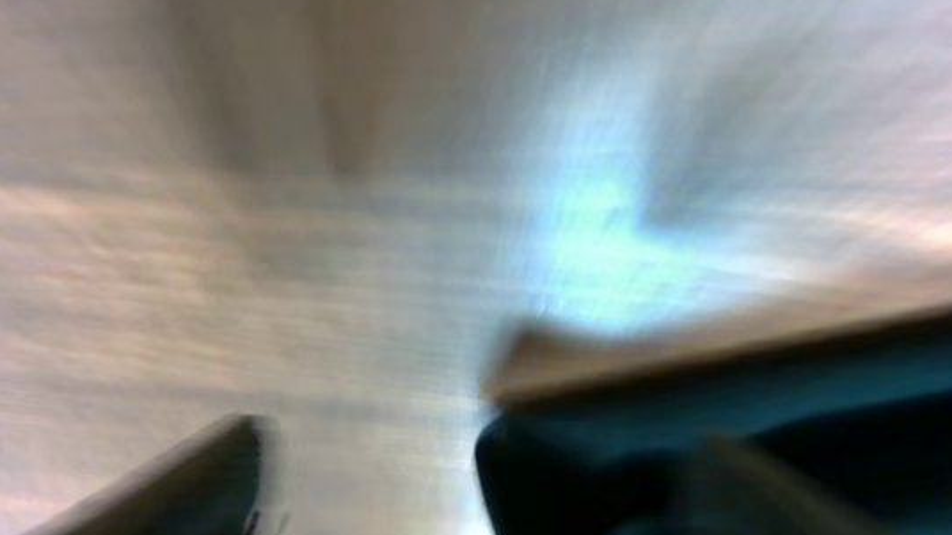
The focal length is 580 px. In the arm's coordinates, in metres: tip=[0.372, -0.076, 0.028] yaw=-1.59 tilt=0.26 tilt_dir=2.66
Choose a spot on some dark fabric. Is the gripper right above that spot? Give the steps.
Dark fabric: pixel (908, 420)
Where the gripper would land: (499, 291)
Gap right in the picture: about 0.089 m
Gap up in the picture: about -0.019 m
Picture right, in the arm's axes = (cos(yaw), sin(yaw)) = (cos(-1.59), sin(-1.59)) = (-0.019, -1.000)
Picture up, in the arm's axes = (-sin(yaw), cos(yaw)) = (1.000, -0.019)
Move = gap right * picture right + gap up * picture up = 0.089 * (-0.019, -1.000) + (-0.019) * (1.000, -0.019) = (-0.021, -0.089) m
New position = tip + move = (0.372, -0.076) + (-0.021, -0.089) = (0.351, -0.165) m
Length of the move = sqrt((-0.021)^2 + (-0.089)^2) = 0.091 m
Lined up (within 0.02 m)? 0.091 >= 0.02, so no
